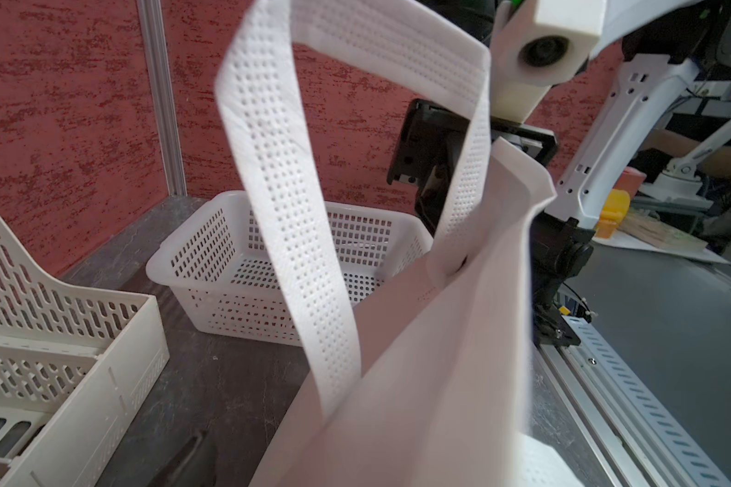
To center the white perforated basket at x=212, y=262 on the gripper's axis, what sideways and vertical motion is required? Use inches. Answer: It's 6.6 in left and 4.7 in down in the gripper's frame.
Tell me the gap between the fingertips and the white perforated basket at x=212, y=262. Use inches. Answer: The gap is 16.4 in.
